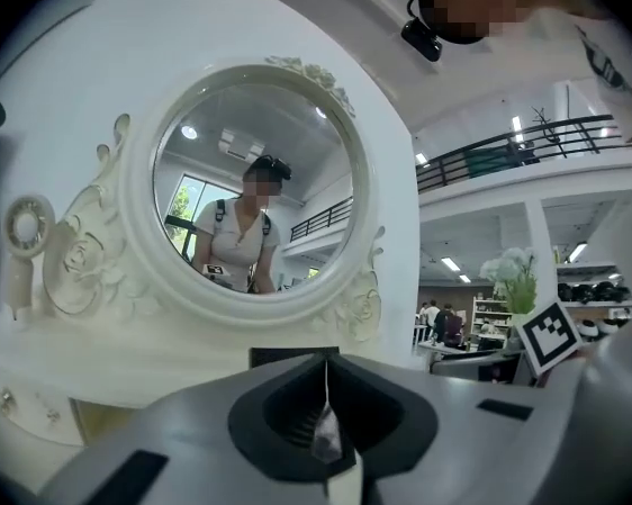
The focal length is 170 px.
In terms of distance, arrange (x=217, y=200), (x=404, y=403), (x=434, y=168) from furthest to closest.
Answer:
(x=434, y=168)
(x=217, y=200)
(x=404, y=403)

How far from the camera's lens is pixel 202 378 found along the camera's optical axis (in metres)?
0.183

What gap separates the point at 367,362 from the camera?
85mm

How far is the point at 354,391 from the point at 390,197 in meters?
0.609

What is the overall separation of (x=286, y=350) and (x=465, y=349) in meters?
2.806

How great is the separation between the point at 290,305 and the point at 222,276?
4.85 inches

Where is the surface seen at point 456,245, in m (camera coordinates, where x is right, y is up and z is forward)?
(3.132, 0.211, 3.147)

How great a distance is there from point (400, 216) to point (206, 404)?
68.6 centimetres

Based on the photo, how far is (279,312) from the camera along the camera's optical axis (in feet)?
0.840

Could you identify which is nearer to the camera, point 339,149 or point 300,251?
point 300,251

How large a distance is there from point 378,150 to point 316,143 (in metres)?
0.267

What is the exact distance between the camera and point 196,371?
7.12 inches

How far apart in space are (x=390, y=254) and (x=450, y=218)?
2.502 m

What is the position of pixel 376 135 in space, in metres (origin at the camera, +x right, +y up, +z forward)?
(0.223, 0.452, 0.566)

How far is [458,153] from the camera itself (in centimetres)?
224.7

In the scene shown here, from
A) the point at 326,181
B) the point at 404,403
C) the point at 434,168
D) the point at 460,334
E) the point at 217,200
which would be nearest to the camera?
the point at 404,403

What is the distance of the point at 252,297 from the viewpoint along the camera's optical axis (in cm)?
24.3

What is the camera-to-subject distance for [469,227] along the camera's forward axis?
225.3 cm

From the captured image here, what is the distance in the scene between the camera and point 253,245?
0.310 m

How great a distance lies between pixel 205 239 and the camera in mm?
259

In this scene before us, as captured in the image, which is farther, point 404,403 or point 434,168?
point 434,168

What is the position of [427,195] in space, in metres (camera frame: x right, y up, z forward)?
(1.777, 0.956, 2.371)

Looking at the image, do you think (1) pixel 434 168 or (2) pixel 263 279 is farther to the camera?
(1) pixel 434 168
